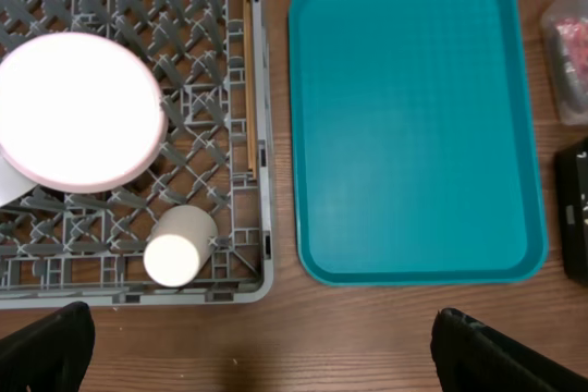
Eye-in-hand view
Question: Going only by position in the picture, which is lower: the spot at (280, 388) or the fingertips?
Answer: The spot at (280, 388).

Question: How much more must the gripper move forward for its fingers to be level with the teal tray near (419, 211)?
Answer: 32.6 centimetres.

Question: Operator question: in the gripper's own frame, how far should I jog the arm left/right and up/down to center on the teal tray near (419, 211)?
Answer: Right by 19.8 centimetres, down by 14.3 centimetres.

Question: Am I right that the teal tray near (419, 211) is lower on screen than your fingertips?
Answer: No.

